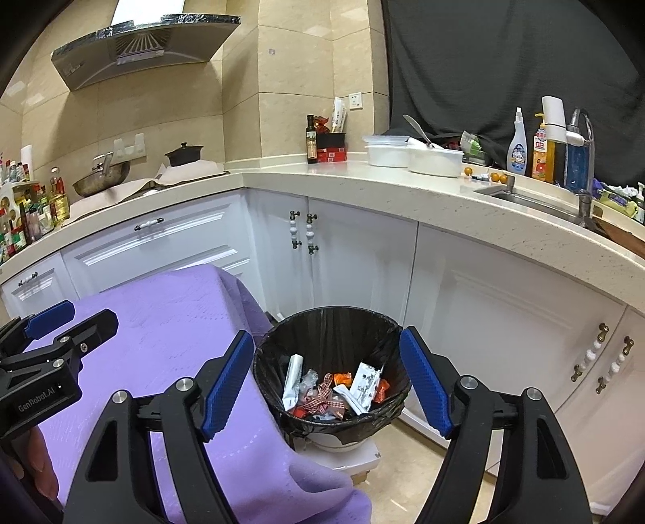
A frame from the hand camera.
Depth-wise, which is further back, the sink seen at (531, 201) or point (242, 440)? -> The sink seen at (531, 201) is further away.
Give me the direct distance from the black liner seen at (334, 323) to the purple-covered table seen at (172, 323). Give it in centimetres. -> About 31.3 centimetres, straight-line.
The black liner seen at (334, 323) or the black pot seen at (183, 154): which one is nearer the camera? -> The black liner is closer.
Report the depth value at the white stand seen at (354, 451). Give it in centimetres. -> I'd estimate 44.0 centimetres.
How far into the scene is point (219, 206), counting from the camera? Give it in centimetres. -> Roughly 87.7 centimetres from the viewpoint.
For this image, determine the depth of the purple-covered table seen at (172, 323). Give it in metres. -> 0.346 metres or so.
